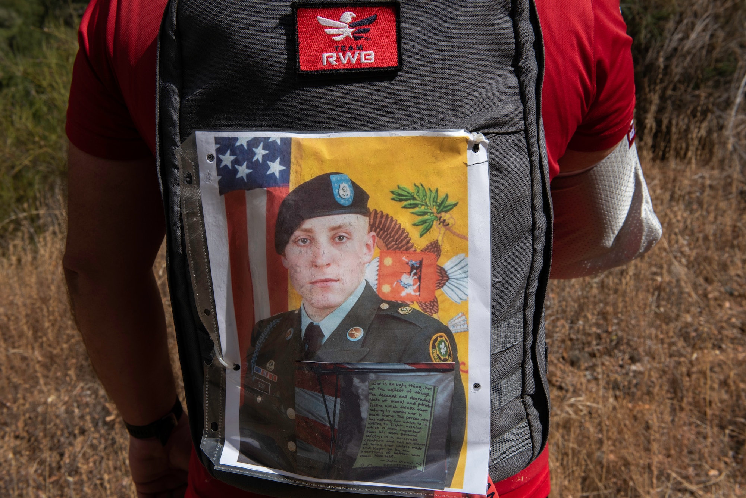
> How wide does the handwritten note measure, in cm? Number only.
4.8
